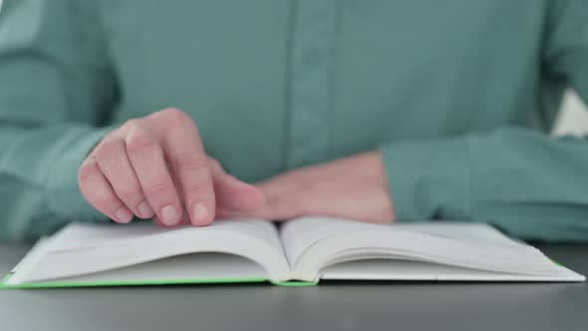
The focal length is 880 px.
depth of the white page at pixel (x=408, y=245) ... 50 cm
